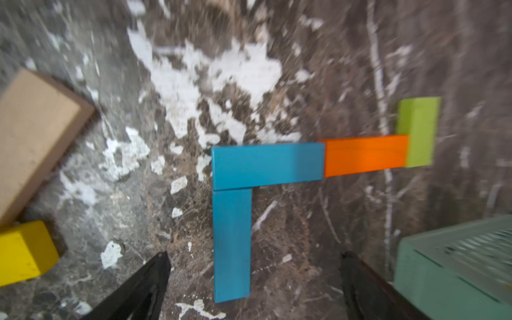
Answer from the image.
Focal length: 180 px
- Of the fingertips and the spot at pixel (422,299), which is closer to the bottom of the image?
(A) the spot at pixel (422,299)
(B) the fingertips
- A
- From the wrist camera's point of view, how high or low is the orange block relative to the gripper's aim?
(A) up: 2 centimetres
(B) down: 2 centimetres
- A
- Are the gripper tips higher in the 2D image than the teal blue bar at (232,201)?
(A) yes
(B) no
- B
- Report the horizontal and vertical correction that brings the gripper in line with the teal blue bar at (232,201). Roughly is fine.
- Left: 2 centimetres; up: 0 centimetres
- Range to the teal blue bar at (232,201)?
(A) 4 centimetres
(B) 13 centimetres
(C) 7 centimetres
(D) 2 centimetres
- B
